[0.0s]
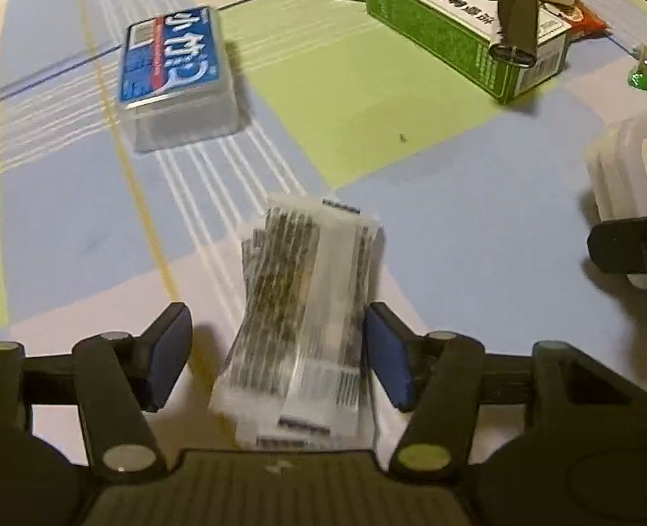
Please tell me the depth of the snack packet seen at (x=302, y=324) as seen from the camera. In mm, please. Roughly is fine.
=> 155mm from the camera.
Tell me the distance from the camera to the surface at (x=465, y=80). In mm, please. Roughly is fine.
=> It's about 249mm away.
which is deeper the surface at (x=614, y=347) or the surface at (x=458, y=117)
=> I'd go with the surface at (x=458, y=117).
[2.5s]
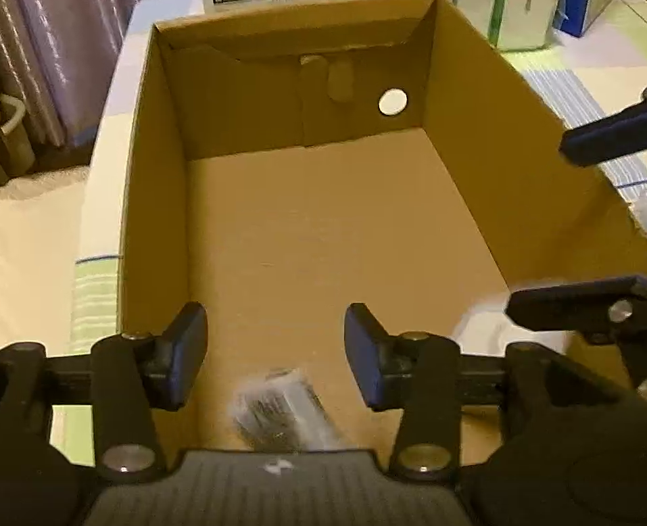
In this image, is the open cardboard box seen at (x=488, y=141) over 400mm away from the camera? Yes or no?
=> No
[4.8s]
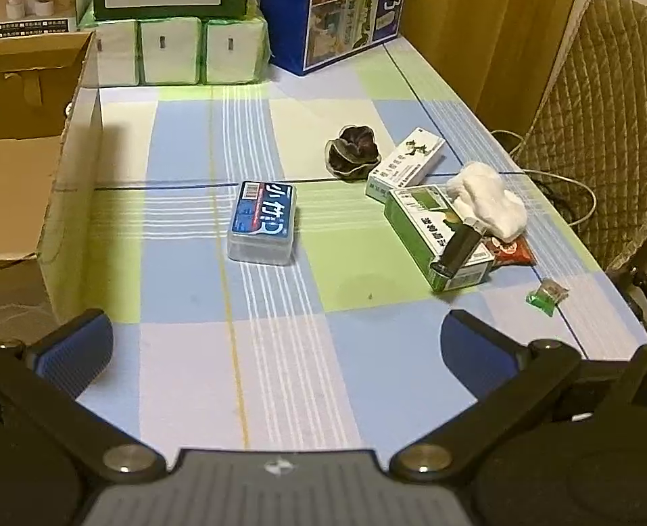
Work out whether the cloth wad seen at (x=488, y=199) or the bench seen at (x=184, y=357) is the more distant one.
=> The more distant is the cloth wad.
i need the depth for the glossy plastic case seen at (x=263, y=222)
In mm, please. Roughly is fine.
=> That's 432mm.
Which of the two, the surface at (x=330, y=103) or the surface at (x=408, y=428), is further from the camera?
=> The surface at (x=330, y=103) is deeper.
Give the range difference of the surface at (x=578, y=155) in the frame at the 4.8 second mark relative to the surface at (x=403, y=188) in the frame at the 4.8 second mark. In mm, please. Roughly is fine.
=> I'd say 465mm.
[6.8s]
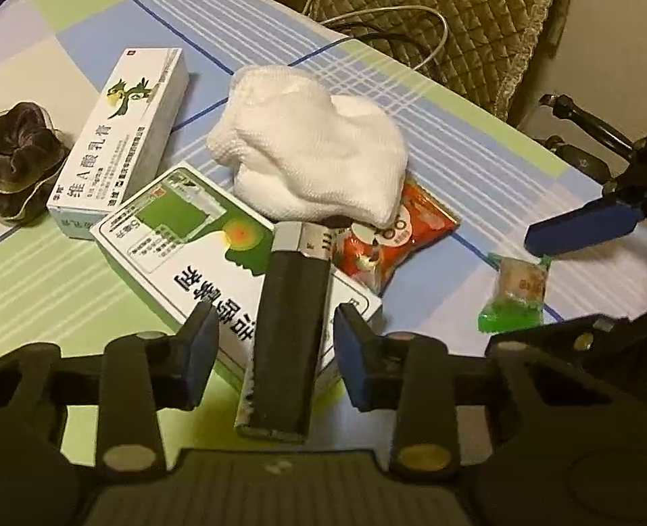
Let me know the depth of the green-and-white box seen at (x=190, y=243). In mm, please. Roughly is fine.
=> I'd estimate 197mm.
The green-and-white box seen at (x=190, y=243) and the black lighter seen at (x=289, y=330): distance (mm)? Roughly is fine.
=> ~62mm
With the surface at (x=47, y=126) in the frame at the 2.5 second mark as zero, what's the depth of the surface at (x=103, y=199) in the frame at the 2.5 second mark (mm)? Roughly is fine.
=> Roughly -1075mm.
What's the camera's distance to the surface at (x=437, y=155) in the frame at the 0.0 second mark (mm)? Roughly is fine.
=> 220mm or so.
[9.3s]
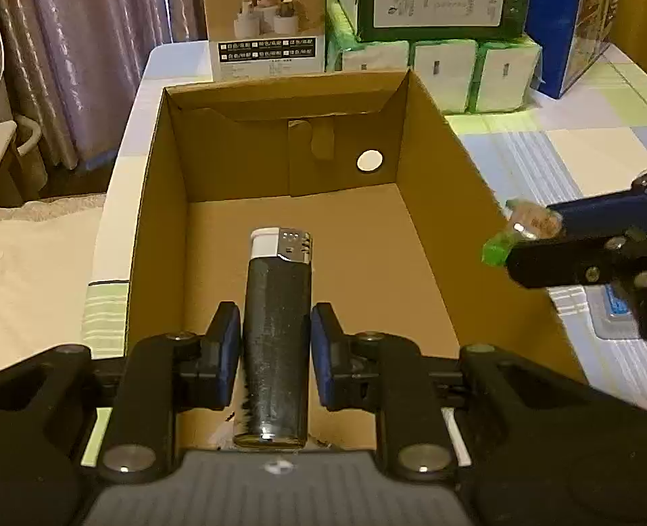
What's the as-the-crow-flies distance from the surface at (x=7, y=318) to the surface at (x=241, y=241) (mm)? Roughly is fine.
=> It's about 510mm.
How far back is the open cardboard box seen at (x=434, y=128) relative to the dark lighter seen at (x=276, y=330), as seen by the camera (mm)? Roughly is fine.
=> by 226mm
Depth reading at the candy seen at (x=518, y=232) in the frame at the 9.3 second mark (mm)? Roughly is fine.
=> About 190mm.
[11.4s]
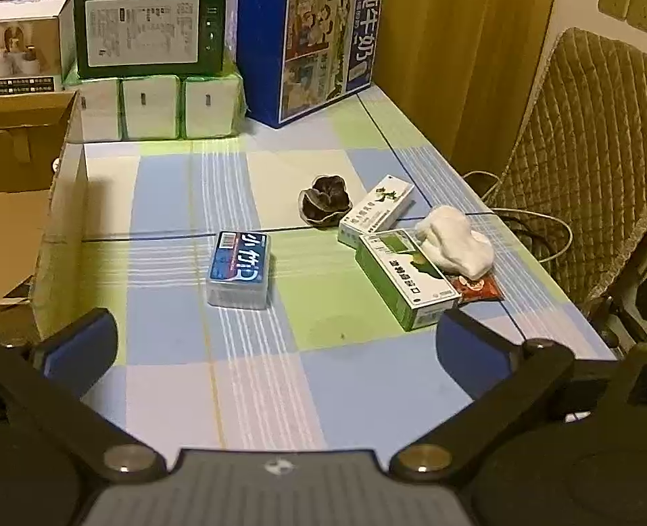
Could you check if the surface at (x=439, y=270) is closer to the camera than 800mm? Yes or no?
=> Yes
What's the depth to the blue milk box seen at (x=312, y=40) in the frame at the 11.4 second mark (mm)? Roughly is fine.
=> The camera is 710mm from the blue milk box seen at (x=312, y=40) in the frame at the 11.4 second mark.
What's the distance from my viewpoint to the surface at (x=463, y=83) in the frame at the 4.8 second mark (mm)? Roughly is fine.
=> 1042mm.
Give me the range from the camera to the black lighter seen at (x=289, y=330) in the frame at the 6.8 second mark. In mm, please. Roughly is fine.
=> Roughly 162mm.
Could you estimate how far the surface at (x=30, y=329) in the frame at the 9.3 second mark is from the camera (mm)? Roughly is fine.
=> 685mm.
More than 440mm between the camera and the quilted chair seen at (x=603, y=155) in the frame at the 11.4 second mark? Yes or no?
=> Yes
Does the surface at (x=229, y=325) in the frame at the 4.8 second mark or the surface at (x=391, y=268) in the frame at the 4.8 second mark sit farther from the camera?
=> The surface at (x=391, y=268) in the frame at the 4.8 second mark is further away.
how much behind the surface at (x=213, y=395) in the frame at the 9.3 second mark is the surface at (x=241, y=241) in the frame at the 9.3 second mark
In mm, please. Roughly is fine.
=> 338mm behind.
